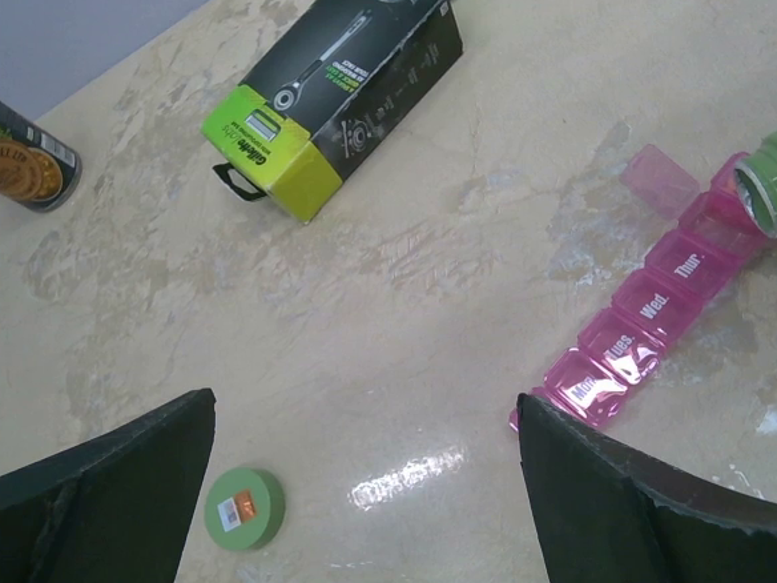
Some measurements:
The distance between the lens and the green bottle cap @ x=244, y=511 is 0.319 metres.
The black-and-lime box @ x=362, y=56 lies ahead of the gripper tips, along the gripper axis, by 0.292 metres.
Relative to the end effector, the pink pill-organiser strip @ x=696, y=258 falls on the right.
The off-center distance of the green bottle cap @ x=244, y=511 from the gripper centerline is 0.084 metres to the left.
Ignoring sideways offset, the pink pill-organiser strip @ x=696, y=258 is ahead of the fingertips along the tool axis by 0.123 metres.
